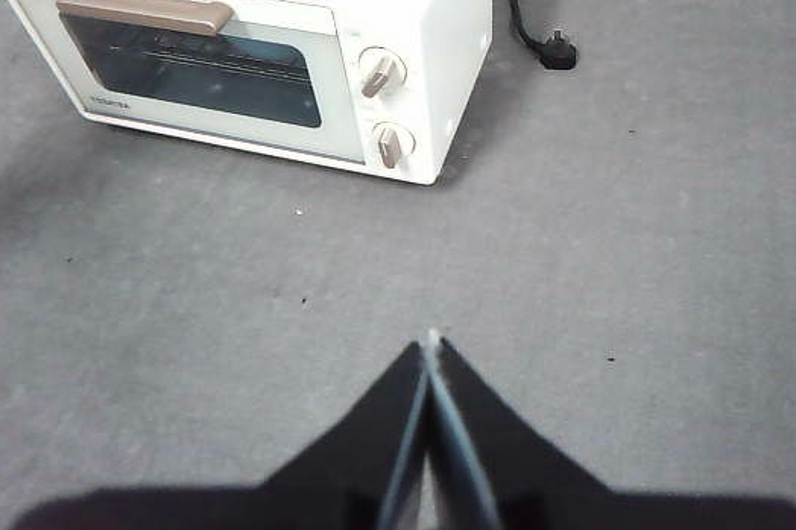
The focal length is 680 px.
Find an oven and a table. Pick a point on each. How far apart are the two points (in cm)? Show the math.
Oven: at (248, 31), depth: about 51.3 cm
Table: at (666, 257), depth: about 56.7 cm
Offset in the image plane: about 37.3 cm
Depth offset = 56.7 - 51.3 = 5.4 cm
Distance = sqrt(offset in the image plane^2 + depth offset^2) = sqrt(37.3^2 + 5.4^2) = 37.7 cm
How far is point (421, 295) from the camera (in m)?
0.558
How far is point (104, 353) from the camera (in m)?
0.539
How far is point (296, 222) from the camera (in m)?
0.609
